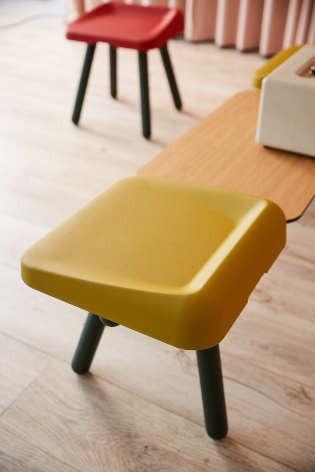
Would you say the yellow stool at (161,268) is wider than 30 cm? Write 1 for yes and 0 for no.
1
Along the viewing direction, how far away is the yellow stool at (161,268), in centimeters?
Approx. 135.7 cm
